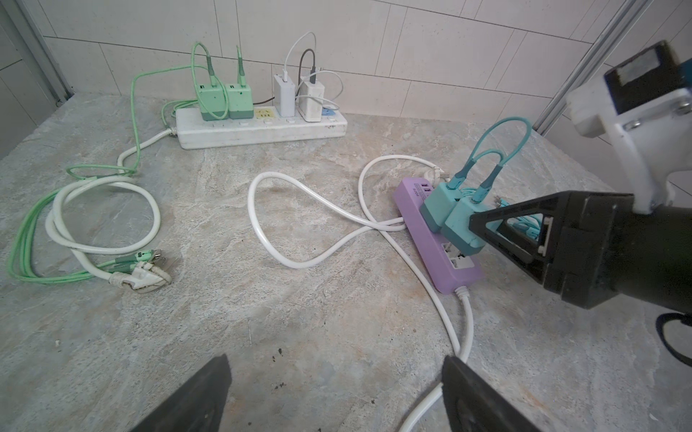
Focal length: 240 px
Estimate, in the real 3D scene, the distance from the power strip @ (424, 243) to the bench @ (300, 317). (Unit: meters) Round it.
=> 0.18 meters
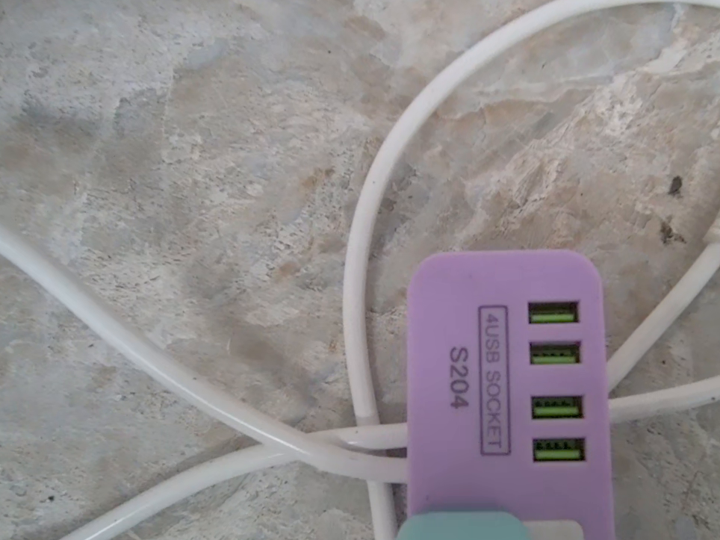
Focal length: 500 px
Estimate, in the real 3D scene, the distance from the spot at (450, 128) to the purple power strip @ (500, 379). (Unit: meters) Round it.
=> 0.10 meters
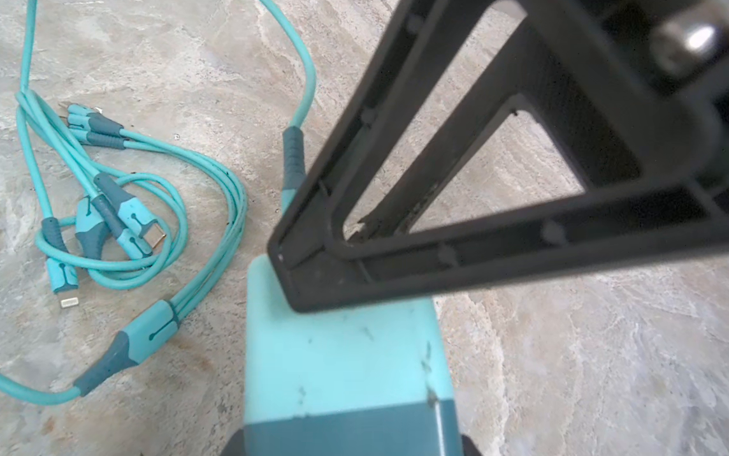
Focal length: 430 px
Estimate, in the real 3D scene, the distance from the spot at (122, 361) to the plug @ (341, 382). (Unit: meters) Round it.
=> 0.11 meters
